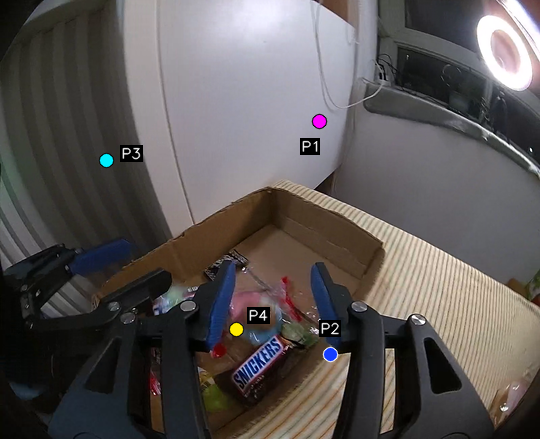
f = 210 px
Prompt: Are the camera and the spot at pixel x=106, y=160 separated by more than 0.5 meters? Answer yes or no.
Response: No

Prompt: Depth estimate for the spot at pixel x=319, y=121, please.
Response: 0.474 meters

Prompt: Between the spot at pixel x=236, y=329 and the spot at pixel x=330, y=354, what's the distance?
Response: 0.092 meters

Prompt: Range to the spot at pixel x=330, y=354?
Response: 0.158 meters

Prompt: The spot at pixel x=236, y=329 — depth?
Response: 0.159 meters

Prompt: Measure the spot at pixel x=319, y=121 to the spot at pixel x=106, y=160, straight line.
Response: 0.468 meters

